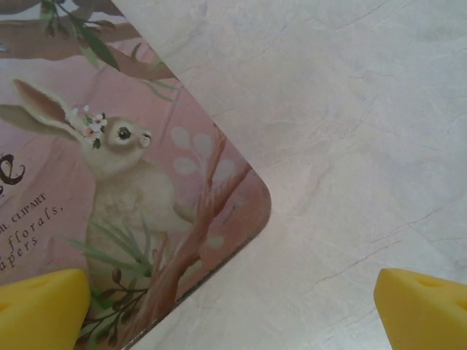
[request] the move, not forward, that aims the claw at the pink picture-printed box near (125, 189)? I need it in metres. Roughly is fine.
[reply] 0.04 m left; 0.03 m up
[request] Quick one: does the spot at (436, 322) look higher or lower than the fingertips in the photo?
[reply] lower
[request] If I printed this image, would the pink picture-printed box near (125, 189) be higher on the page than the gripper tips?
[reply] yes
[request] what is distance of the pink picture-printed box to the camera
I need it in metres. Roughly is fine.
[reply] 0.10 m
